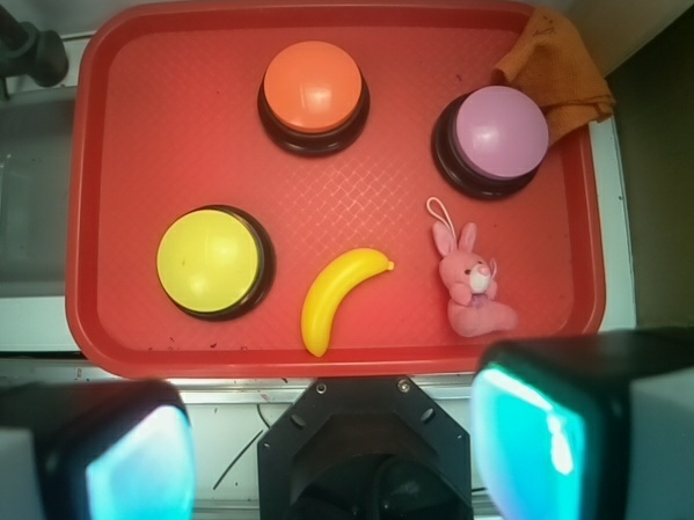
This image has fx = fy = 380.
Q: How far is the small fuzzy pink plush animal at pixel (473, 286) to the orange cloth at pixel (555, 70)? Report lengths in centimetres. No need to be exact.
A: 19 centimetres.
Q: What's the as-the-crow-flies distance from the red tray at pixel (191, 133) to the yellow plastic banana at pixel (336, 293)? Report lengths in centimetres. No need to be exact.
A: 19 centimetres.
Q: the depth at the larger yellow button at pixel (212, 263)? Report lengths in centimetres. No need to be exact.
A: 27 centimetres.
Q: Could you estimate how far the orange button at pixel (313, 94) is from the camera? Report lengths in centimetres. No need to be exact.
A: 29 centimetres.
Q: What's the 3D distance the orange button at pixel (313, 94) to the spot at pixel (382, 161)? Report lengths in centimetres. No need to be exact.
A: 8 centimetres.
